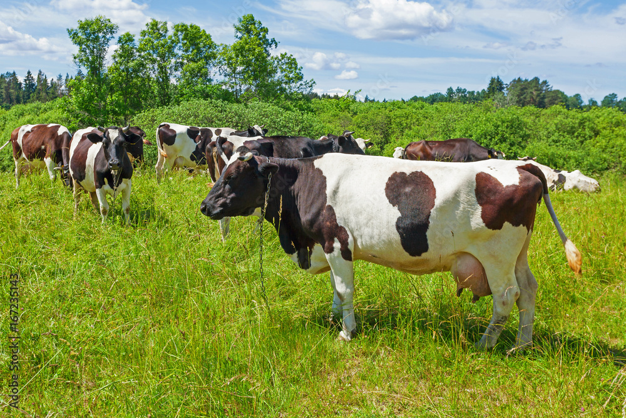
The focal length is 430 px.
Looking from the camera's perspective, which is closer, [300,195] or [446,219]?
[446,219]

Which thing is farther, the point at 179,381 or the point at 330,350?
the point at 330,350

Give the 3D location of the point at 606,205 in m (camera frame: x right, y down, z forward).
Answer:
(5.53, -0.06, 8.01)

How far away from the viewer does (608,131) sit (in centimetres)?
2636

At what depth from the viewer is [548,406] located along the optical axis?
2.96 m

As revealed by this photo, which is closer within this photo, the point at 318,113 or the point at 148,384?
the point at 148,384

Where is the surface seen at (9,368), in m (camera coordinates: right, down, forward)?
(-2.53, 1.33, 3.55)

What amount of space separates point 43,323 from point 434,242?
12.7ft

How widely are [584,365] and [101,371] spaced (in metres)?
3.84

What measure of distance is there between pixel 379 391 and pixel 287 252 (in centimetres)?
188

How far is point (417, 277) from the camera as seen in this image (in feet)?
17.6

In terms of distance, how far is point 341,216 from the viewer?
415 centimetres

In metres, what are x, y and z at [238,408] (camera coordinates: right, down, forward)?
(-0.54, 1.43, 3.05)

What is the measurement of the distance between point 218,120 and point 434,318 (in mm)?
14067

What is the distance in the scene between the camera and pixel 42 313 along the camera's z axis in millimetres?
4426

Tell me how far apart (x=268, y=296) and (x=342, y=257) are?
1167 mm

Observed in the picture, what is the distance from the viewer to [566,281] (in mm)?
5258

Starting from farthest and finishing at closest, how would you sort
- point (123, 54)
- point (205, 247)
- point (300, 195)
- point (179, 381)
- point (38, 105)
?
point (38, 105) > point (123, 54) > point (205, 247) > point (300, 195) > point (179, 381)

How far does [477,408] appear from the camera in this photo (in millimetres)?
2975

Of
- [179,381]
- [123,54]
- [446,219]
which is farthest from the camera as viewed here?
[123,54]

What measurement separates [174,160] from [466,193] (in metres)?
11.4

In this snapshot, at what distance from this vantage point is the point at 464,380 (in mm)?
3404

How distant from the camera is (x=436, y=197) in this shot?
3764 millimetres
